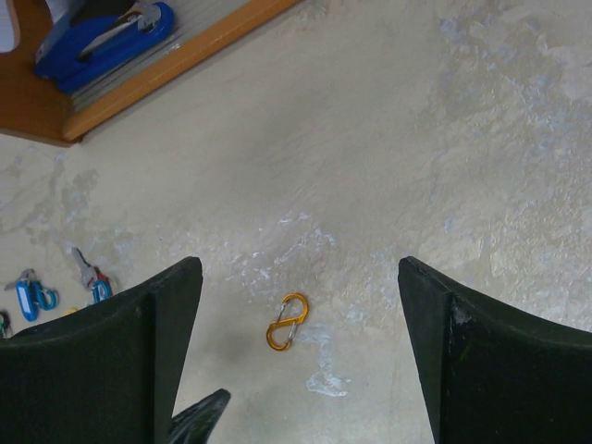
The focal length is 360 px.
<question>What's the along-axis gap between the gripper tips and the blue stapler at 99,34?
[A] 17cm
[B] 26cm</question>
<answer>[B]</answer>
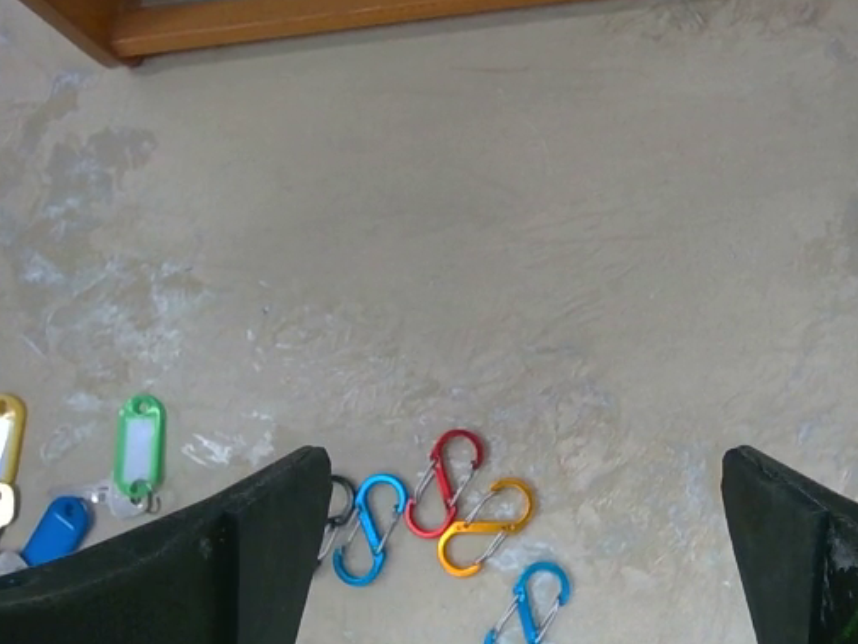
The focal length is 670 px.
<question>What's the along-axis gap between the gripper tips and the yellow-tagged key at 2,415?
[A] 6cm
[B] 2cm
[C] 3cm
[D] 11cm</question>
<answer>[D]</answer>
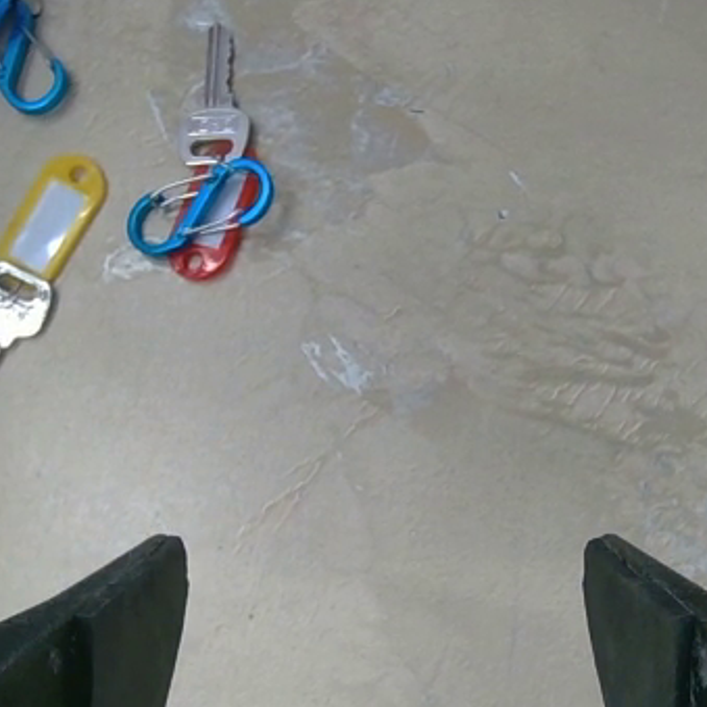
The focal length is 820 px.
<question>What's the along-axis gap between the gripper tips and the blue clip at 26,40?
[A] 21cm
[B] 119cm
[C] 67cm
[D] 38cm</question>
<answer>[A]</answer>
